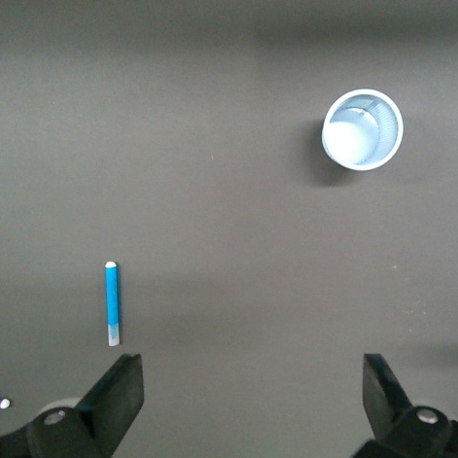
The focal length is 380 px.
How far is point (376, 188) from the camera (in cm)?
53.5
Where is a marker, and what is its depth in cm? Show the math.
Pixel: (110, 266)
Edges: (111, 261), (114, 345)
Span in pixels = sqrt((114 - 111)^2 + (345 - 261)^2) = 84 px
Actual span: about 13.4 cm
Distance = focal length * actual span / span in pixels = 380 * 13.4 / 84 = 60.6 cm
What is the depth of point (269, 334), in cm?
57.9
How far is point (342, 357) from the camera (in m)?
0.581
